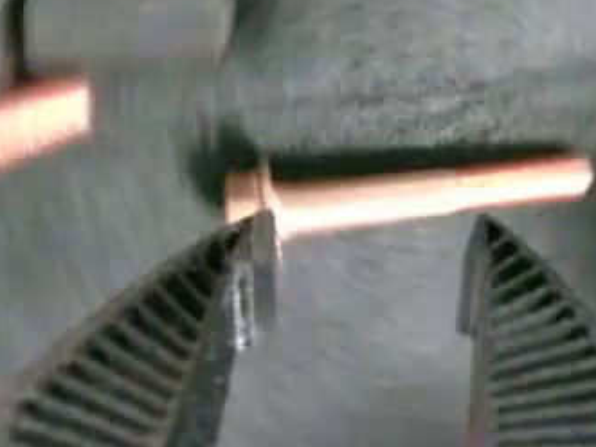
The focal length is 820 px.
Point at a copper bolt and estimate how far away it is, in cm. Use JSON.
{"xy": [353, 202], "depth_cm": 16.0}
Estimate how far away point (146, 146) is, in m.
0.160
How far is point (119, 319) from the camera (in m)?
0.102
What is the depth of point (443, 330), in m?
0.178
